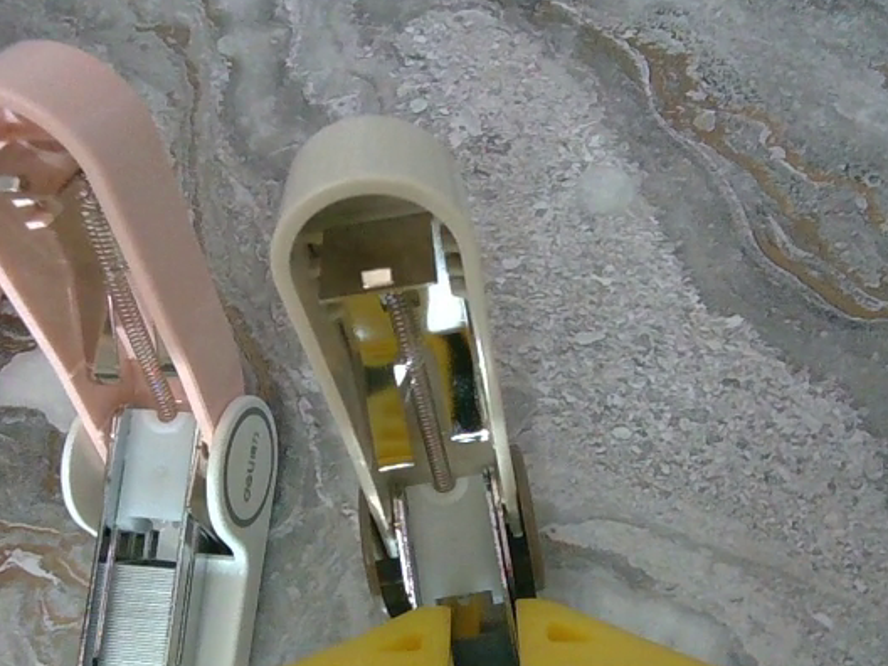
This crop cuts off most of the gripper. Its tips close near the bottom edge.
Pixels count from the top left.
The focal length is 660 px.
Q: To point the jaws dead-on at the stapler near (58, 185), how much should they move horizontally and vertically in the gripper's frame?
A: left 2.0 in, up 2.4 in
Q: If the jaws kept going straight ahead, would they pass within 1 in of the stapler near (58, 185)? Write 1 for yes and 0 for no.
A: 0
